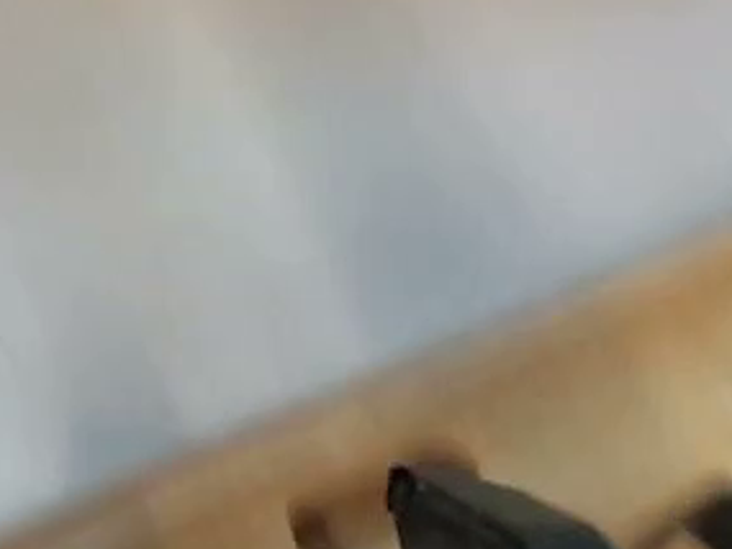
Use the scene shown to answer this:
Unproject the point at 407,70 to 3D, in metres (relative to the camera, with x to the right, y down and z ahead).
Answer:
(0.007, -0.041, 0.181)

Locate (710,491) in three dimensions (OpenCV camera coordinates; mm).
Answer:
(58, 38, 143)

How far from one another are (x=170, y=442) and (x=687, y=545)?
0.09m

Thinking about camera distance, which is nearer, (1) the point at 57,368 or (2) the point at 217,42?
(1) the point at 57,368

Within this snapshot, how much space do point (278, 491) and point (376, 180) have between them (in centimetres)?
7.4

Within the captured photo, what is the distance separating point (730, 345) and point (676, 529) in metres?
0.04

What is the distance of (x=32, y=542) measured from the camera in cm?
9.4

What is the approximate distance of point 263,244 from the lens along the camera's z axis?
0.15m

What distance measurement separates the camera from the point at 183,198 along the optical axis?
14.6 centimetres

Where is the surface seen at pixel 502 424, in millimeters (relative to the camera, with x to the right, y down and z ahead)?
(22, 24, 130)

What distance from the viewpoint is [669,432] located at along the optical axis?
0.14m

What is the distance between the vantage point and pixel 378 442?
12.0 cm

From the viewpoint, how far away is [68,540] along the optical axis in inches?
3.76

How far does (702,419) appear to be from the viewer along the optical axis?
0.15 m

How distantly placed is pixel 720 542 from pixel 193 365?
3.67 inches

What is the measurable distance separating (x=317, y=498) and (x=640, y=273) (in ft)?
0.26

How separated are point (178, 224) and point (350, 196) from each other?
3.5 centimetres

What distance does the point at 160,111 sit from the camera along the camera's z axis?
6.04 inches

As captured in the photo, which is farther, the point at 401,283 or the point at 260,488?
the point at 401,283

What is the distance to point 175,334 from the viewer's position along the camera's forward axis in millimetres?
132
